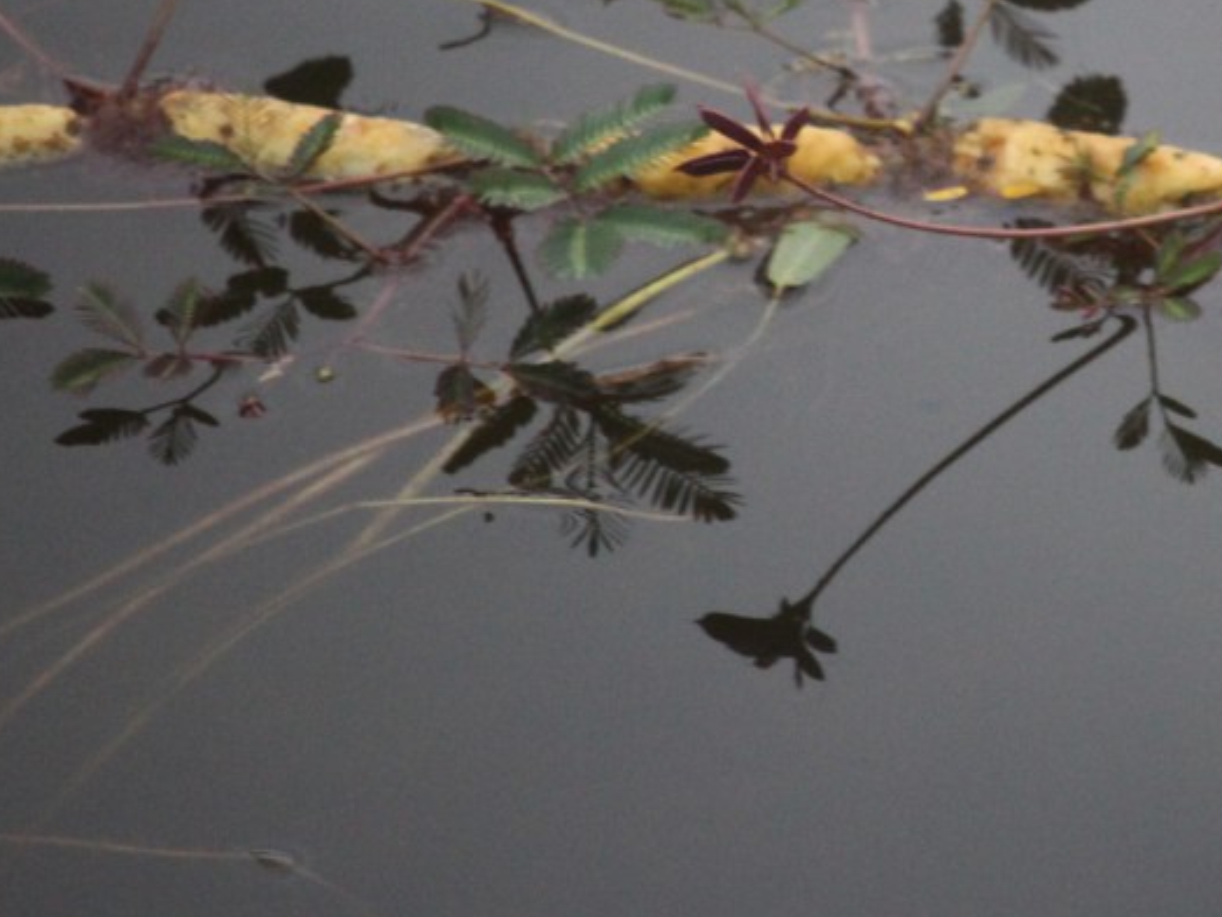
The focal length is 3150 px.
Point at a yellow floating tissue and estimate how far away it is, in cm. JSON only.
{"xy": [288, 129], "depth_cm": 72.2}
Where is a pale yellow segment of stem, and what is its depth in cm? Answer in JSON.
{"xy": [1183, 169], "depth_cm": 71.8}
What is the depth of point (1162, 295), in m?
0.69
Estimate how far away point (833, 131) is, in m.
0.74
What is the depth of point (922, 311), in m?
0.68
